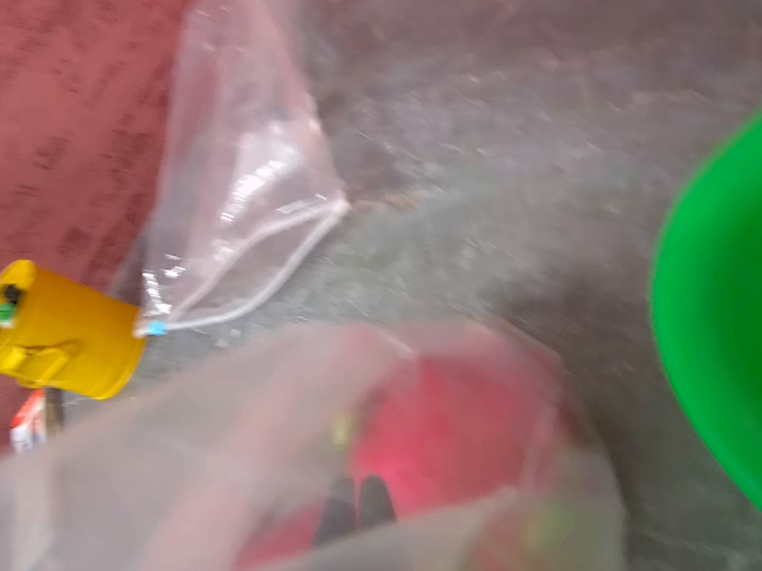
Test item: indicate whether the yellow cup is located left or right of the gripper.
Answer: Measured against the claw, the yellow cup lies left.
The yellow cup — how far ahead of the fingertips along the approach axis?
Answer: The approach depth from the fingertips to the yellow cup is about 0.274 meters.
